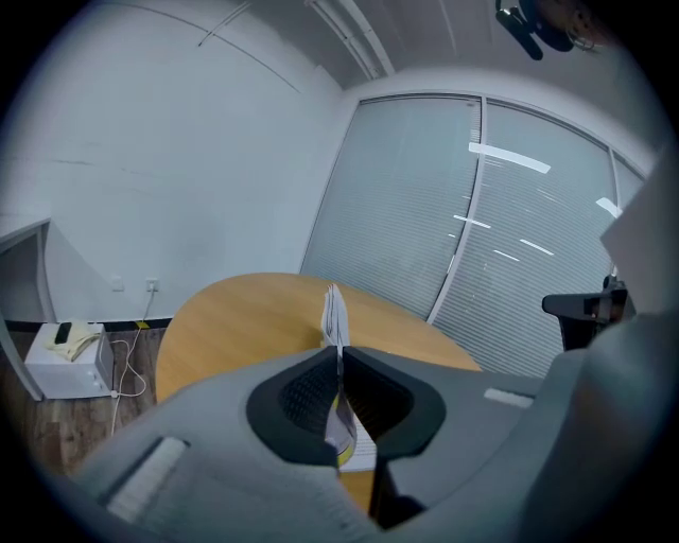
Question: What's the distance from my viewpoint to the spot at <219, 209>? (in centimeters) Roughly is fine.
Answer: 95

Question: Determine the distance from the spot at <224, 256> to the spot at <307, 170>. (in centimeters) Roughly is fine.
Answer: 100

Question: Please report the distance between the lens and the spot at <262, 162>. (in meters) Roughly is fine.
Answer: 1.03

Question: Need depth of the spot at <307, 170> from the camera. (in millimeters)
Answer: 1278

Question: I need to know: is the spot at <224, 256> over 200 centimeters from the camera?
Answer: nope

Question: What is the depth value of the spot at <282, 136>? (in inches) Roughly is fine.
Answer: 41

